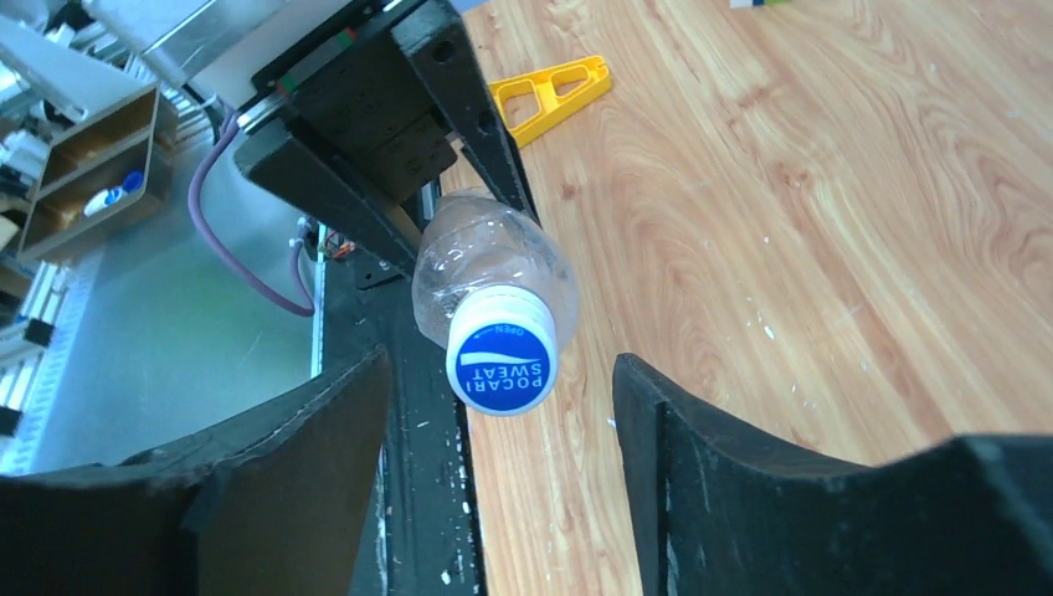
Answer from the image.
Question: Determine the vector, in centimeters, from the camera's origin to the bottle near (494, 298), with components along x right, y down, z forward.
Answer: (-0.7, 0.1, 14.3)

